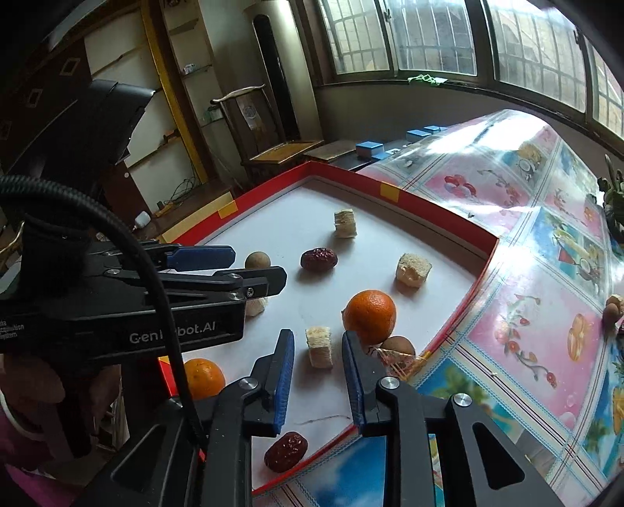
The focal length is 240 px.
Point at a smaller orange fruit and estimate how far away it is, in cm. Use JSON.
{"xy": [369, 314], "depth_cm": 13.8}
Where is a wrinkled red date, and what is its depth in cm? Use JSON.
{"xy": [289, 449], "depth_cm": 10.6}
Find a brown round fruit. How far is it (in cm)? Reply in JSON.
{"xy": [399, 344], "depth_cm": 12.9}
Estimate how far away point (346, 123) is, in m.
1.580
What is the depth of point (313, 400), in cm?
13.8
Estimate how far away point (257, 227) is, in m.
0.273
